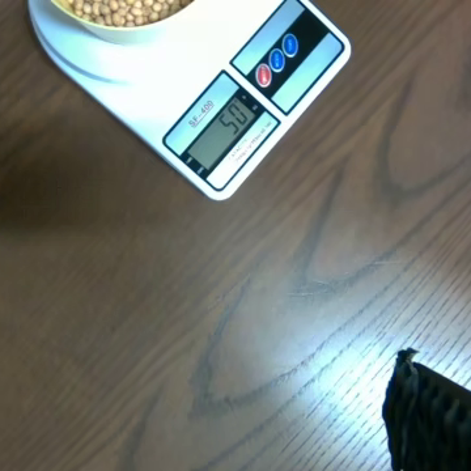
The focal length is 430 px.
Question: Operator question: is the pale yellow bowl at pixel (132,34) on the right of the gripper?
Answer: no

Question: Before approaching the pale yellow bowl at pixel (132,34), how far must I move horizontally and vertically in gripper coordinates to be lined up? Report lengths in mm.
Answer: left by 33 mm, then up by 69 mm

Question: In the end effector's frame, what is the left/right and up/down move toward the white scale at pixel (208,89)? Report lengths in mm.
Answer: right by 13 mm, then up by 34 mm

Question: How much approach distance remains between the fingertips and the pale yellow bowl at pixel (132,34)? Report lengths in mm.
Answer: 205 mm

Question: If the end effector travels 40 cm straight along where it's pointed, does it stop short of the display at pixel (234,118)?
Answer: no

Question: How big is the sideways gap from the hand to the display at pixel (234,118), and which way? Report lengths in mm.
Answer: right by 31 mm

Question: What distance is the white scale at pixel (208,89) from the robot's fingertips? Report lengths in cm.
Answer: 24.3 cm

